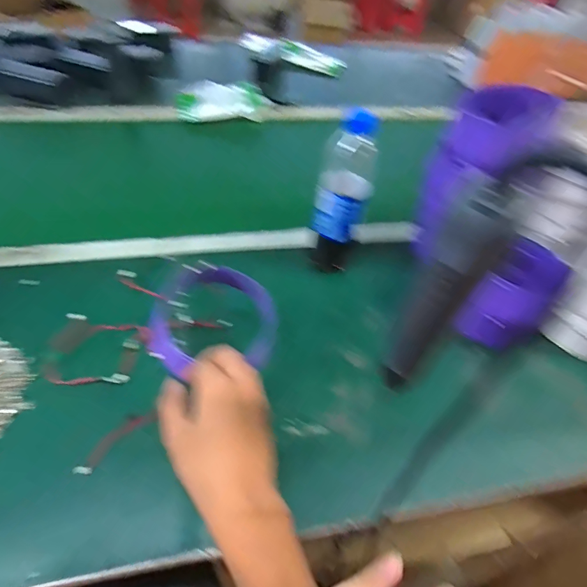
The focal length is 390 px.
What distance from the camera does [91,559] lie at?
0.374m

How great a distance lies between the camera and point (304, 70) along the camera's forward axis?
3.490ft

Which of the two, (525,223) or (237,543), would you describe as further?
(525,223)

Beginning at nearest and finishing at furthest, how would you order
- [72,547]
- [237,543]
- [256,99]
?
1. [237,543]
2. [72,547]
3. [256,99]

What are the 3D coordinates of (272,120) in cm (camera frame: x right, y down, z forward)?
(-4.9, -39.8, 90.7)

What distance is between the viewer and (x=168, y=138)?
0.883 metres

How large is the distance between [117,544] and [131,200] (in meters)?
0.766

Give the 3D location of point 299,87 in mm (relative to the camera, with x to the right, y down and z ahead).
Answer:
(16, -547, 1044)

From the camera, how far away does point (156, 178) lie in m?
0.941

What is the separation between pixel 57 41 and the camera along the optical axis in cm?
96.3

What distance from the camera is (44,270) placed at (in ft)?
1.803

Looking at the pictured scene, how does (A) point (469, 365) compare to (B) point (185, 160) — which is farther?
(B) point (185, 160)

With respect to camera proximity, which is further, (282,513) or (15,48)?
(15,48)

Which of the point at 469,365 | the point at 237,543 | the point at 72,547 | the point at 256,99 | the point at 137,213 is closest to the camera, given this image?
the point at 237,543

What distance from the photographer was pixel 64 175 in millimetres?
850

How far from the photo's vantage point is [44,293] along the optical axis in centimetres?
54.6

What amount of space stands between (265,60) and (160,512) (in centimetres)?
98.9

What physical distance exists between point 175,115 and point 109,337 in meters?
0.570

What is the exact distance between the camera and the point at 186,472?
300mm

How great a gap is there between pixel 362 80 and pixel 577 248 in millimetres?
796

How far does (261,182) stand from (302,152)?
13.0cm

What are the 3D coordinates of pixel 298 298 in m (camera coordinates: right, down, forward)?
(0.007, 0.008, 0.602)

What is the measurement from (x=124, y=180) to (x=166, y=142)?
132mm
